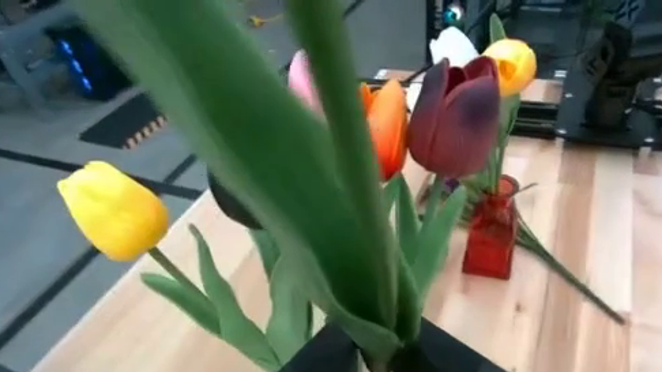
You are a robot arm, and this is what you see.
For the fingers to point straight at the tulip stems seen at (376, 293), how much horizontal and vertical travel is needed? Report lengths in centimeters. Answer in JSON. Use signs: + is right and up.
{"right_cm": -0.2, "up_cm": 1.6}
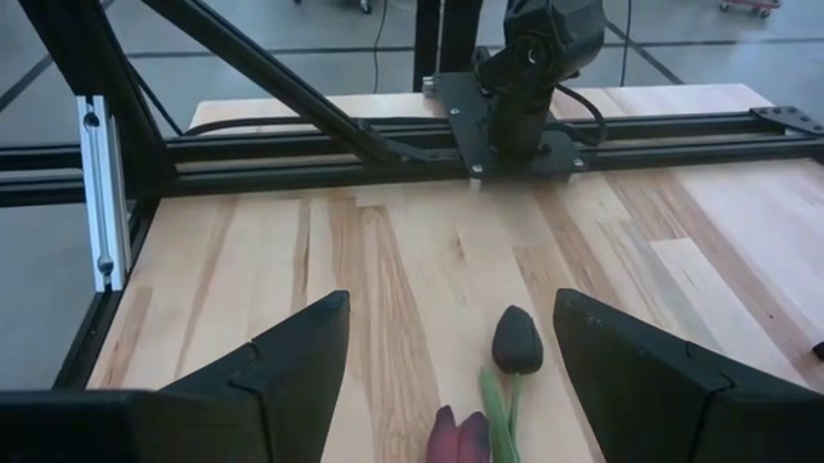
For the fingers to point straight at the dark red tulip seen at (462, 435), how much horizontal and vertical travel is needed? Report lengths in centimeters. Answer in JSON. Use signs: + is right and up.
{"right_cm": 1.9, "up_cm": -14.8}
